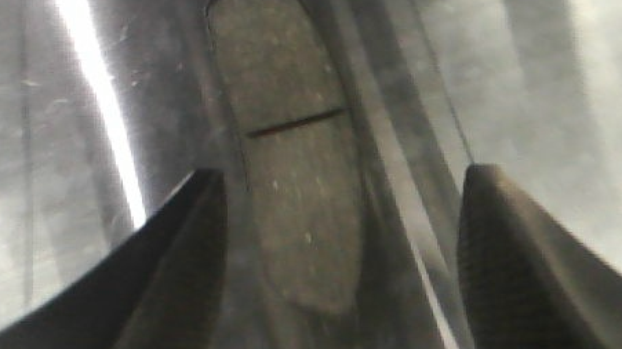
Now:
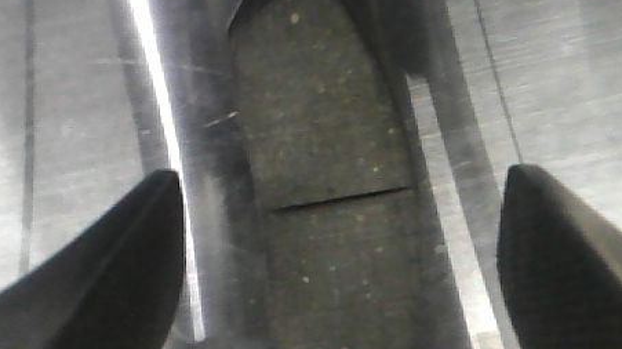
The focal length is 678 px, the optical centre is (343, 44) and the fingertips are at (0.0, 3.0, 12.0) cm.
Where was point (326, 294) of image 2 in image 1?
[291, 195]
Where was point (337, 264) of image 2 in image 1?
[297, 171]
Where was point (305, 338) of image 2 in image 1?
[278, 231]
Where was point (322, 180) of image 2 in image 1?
[281, 108]
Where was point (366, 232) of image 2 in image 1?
[316, 145]
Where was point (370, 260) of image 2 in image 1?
[321, 165]
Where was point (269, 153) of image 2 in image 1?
[242, 92]
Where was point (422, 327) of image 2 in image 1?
[366, 219]
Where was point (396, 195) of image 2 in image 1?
[336, 115]
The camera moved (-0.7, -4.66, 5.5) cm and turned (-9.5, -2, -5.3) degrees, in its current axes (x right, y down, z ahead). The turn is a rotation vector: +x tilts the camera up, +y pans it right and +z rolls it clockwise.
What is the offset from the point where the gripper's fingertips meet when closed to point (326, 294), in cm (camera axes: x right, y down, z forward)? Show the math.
In image 1: (291, 195)
Lens distortion: small
Corrected for the turn = (291, 195) rotated by (9.5, 2, 5.3) degrees = (307, 76)
Shift in y = 76 - 294 = -218 px
Pixels from centre = 76 - 44 = 32 px
Depth = (focal length * move down - pixels from centre * move ahead) / shift = (678 * (-4.66) - 32 * 5.5) / (-218) = (-3159.48 - 176) / (-218) = -3335.48 / (-218) = 15.3 cm
Right of the camera = (x - centre x) * depth / focal length = (326 - 343) * 15.3 / 678 = -0.4 cm
Down from the camera = (y - centre y) * depth / focal length = (294 - 44) * 15.3 / 678 = 5.6 cm
Offset = (right, down, depth) - fingertips = (-0.4, 5.6, 15.3) - (0.0, 3.0, 12.0) = (-0.4, 2.6, 3.3) cm
Would closing now pinch that exact spot? no
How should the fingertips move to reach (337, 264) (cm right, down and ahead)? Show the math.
In image 1: (297, 171)
Lens distortion: small
Corrected for the turn = (297, 171) rotated by (9.5, 2, 5.3) degrees = (315, 54)
Shift in y = 54 - 264 = -210 px
Pixels from centre = 54 - 44 = 10 px
Depth = (focal length * move down - pixels from centre * move ahead) / shift = (678 * (-4.66) - 10 * 5.5) / (-210) = (-3159.48 - 55) / (-210) = -3214.48 / (-210) = 15.3 cm
Right of the camera = (x - centre x) * depth / focal length = (337 - 343) * 15.3 / 678 = -0.1 cm
Down from the camera = (y - centre y) * depth / focal length = (264 - 44) * 15.3 / 678 = 5.0 cm
Offset = (right, down, depth) - fingertips = (-0.1, 5.0, 15.3) - (0.0, 3.0, 12.0) = (-0.1, 2.0, 3.3) cm
Would closing now pinch that exact spot? no
